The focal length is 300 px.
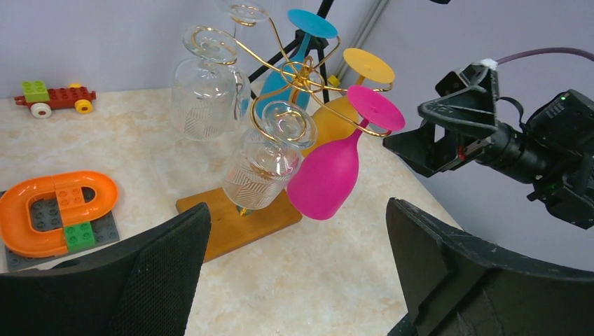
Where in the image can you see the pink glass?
(329,178)

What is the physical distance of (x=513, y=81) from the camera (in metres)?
0.73

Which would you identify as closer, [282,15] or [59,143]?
[59,143]

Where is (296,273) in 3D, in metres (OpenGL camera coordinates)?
(-0.010, -0.193, -0.555)

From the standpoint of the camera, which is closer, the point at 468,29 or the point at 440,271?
the point at 440,271

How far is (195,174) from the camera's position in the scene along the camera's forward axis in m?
0.60

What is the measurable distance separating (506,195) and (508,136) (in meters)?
0.53

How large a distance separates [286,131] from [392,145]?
0.545ft

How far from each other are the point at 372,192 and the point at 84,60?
68.8 centimetres

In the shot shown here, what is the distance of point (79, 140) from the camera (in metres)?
0.55

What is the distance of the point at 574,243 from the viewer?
0.71 metres

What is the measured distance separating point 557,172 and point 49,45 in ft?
2.64

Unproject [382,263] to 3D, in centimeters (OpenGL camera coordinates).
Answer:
(17.2, -20.5, -64.7)

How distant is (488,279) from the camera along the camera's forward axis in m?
0.07

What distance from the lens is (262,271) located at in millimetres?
532

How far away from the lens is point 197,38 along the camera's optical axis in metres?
0.30

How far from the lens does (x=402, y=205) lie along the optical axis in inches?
5.16

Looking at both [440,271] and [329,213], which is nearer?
[440,271]
